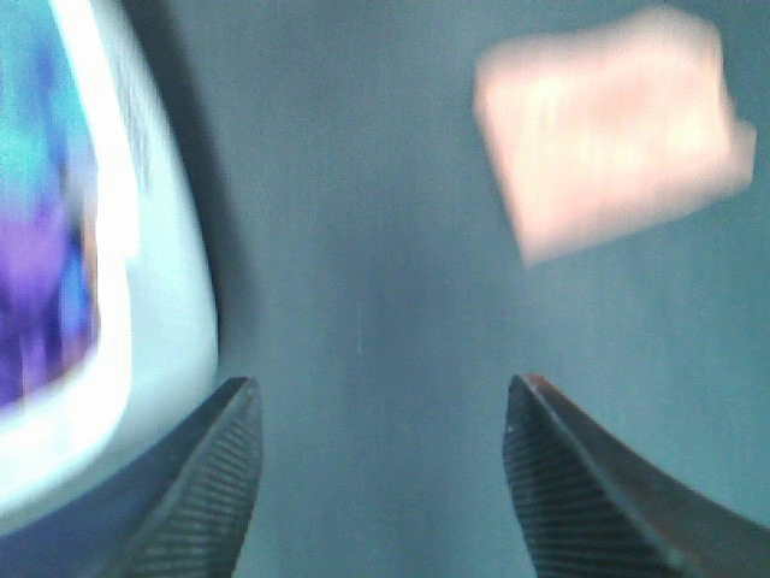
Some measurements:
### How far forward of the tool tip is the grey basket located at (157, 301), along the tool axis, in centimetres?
18.2 centimetres.

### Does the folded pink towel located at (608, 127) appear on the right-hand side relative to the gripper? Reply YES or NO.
YES.

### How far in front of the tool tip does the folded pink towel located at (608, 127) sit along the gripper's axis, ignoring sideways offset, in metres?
0.361 metres.

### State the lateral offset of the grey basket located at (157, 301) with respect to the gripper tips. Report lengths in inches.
Left: 4.5 inches.

